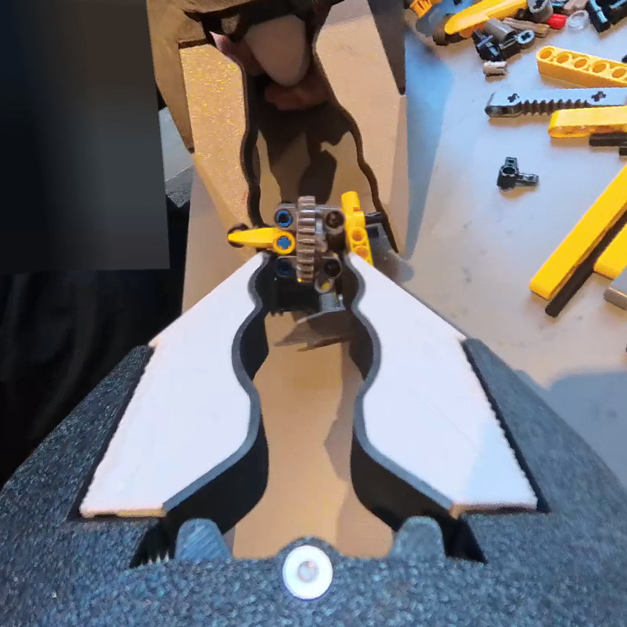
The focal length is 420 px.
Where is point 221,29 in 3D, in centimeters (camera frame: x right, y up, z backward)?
(-3.9, 12.2, -17.7)

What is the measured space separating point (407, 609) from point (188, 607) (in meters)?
0.025

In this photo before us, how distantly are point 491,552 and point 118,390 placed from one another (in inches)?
2.70

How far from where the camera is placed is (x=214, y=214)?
28.4 cm

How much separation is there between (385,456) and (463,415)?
0.060 ft

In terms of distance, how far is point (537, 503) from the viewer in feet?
0.213

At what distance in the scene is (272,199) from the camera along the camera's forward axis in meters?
0.258

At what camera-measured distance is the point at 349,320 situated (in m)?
0.166

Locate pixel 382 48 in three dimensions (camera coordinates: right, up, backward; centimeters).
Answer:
(2.7, 10.4, -16.2)

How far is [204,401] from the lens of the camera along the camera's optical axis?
0.081 meters

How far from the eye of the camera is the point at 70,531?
6.0cm

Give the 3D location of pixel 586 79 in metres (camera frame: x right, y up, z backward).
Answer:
(0.112, 0.096, -0.171)

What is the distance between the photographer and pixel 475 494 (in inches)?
2.59

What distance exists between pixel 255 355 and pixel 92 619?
0.206ft

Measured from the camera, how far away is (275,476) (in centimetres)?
19.8

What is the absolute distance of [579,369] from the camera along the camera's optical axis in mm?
147

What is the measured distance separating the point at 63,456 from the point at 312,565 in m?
0.045
